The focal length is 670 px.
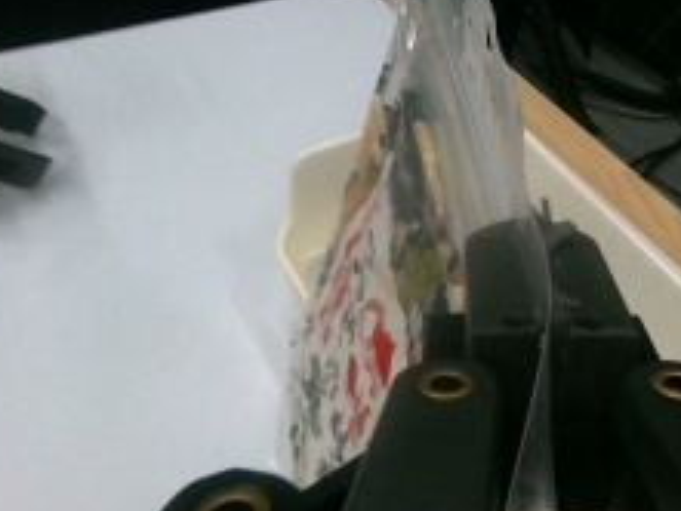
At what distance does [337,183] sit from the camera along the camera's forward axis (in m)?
0.36

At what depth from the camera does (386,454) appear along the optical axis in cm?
6.2

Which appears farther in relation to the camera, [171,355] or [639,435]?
[171,355]

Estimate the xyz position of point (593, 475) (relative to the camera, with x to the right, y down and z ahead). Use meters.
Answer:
(0.031, 0.027, 0.079)

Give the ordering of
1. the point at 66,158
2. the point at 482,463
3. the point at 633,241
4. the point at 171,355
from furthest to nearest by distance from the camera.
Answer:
the point at 66,158 → the point at 171,355 → the point at 633,241 → the point at 482,463

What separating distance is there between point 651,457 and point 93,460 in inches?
12.52

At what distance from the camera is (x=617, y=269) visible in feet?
1.04

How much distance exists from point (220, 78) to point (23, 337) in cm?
24.9

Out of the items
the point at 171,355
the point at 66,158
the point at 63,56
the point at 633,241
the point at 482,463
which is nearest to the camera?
the point at 482,463

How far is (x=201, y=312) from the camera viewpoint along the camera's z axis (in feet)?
1.28

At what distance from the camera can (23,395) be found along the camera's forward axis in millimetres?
359

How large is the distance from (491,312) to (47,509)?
0.30m

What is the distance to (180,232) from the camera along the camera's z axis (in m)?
0.43

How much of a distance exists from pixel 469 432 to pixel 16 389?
1.135 ft

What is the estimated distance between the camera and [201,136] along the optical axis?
0.49 metres

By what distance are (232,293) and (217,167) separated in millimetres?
110

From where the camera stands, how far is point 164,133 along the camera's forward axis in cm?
49.5

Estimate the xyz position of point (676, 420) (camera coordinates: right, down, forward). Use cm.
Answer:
(3.3, 1.6, 6.2)

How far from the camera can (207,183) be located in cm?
46.1

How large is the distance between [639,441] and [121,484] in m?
0.30

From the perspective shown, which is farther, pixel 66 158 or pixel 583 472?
pixel 66 158

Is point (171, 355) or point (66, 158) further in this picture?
point (66, 158)

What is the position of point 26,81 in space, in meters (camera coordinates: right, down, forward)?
(-0.225, -0.127, 0.532)
